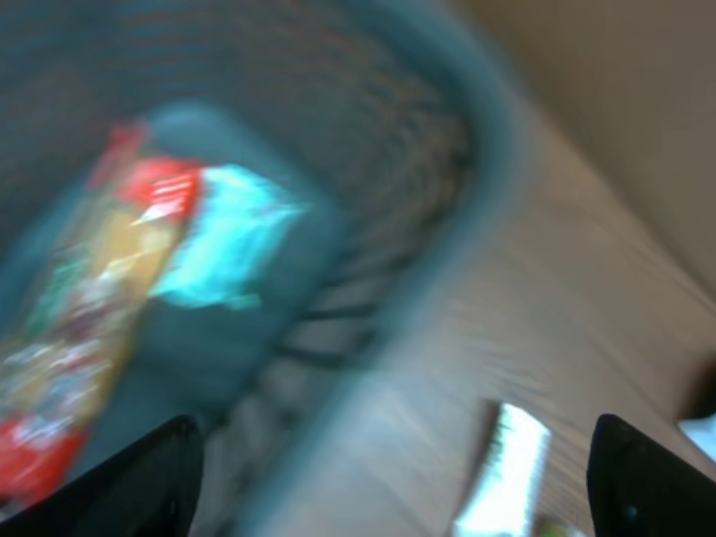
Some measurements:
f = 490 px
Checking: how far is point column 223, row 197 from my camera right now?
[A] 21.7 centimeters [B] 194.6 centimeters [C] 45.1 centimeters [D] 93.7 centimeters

C

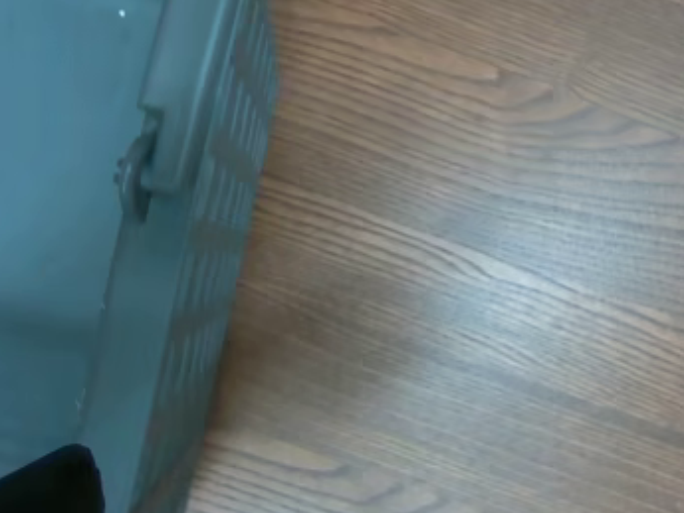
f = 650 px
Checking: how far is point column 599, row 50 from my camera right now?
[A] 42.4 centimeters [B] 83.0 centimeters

A

